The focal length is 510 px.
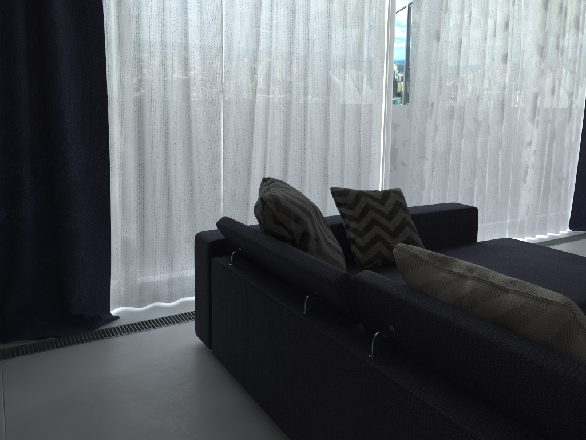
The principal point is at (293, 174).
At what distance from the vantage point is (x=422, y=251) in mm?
1231

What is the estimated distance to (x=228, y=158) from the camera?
2757mm

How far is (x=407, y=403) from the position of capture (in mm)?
1078

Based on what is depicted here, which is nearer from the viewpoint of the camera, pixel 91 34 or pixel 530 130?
pixel 91 34

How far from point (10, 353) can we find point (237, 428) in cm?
111

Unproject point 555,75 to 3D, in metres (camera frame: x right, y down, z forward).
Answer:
(2.08, -0.78, 4.01)

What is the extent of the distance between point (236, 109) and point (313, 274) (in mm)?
1556

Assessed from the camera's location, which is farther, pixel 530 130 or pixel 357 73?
pixel 530 130

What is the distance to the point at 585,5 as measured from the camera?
416 centimetres

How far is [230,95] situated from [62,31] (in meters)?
0.87

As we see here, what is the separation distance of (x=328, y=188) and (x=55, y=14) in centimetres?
173

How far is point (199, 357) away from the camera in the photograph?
6.90 feet

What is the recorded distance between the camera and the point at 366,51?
3.15 metres

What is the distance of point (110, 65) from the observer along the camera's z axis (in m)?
2.37

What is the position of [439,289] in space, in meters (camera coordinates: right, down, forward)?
(0.33, 0.26, 1.15)

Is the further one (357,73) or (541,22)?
(541,22)

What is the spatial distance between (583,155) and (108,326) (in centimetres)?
406

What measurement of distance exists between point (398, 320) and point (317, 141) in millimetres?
1923

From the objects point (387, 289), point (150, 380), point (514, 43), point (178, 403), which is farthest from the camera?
point (514, 43)

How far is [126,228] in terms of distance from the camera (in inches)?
100

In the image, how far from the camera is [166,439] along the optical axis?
1.58 meters

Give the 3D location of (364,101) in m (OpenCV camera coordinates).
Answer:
(0.46, -0.46, 3.20)

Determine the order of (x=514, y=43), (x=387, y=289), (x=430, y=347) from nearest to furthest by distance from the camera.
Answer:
(x=430, y=347) → (x=387, y=289) → (x=514, y=43)
